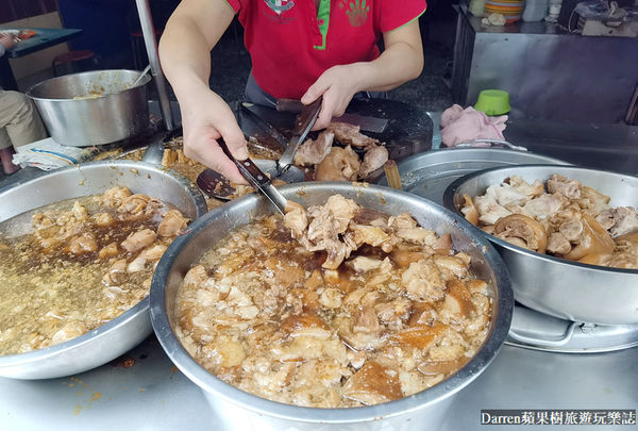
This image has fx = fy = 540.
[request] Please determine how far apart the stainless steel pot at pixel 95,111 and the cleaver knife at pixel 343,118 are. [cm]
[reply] Approximately 47.7 cm.
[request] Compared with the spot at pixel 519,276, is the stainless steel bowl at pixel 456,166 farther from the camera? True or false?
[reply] True.
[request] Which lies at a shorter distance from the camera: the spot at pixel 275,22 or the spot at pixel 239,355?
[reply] The spot at pixel 239,355.
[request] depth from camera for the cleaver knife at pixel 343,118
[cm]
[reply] Approximately 108.2 cm.
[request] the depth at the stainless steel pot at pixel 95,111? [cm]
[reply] Approximately 102.5 cm.
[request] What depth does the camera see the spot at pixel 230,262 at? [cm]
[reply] Approximately 71.9 cm.
